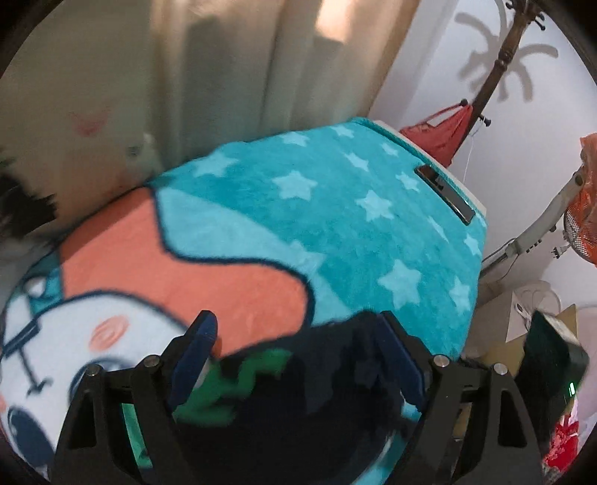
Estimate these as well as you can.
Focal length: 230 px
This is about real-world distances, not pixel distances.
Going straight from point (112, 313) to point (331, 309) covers 8 in.
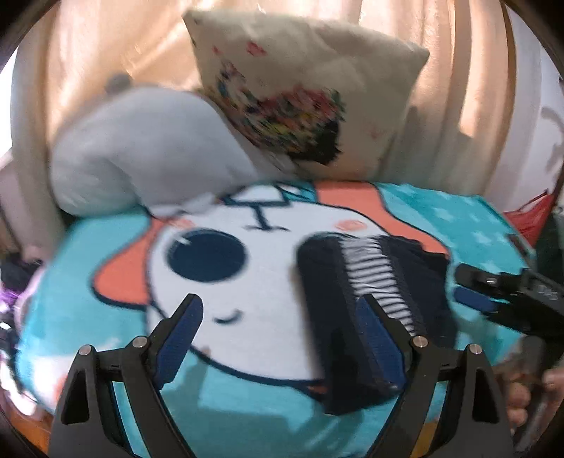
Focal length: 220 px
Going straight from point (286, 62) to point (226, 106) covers 5 in.
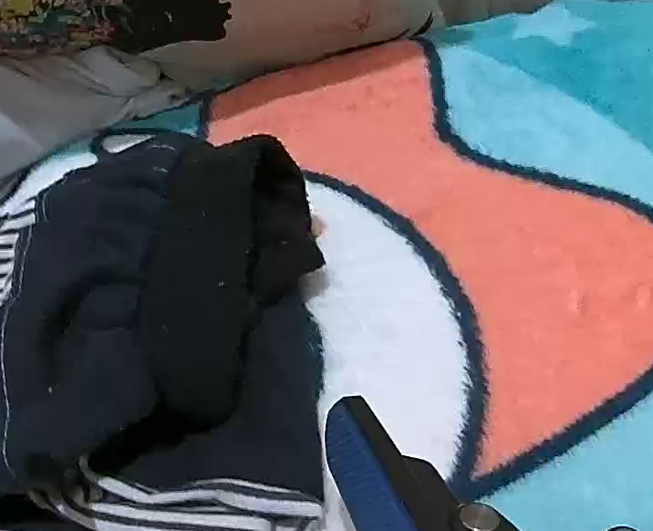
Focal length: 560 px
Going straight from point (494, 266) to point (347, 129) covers 4 in.
